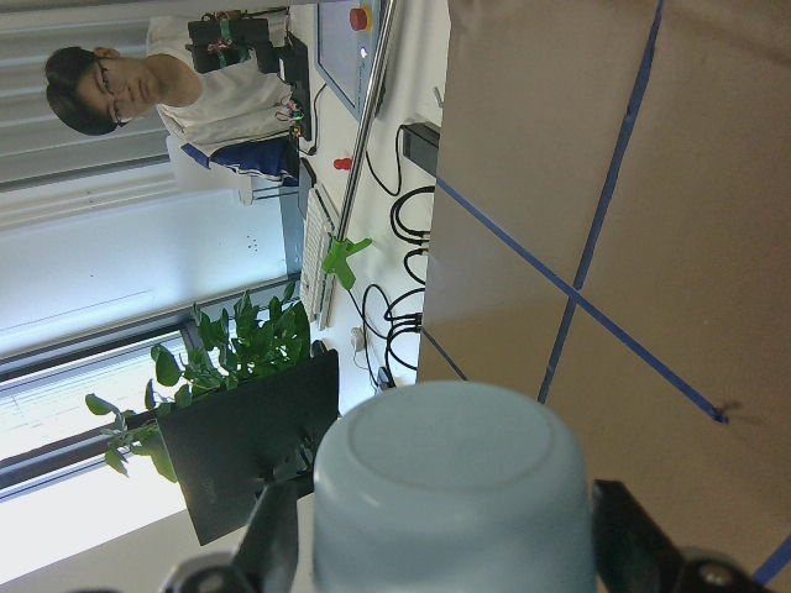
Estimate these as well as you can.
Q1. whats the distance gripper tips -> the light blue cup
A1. The light blue cup lies roughly 5.3 centimeters from the fingertips.

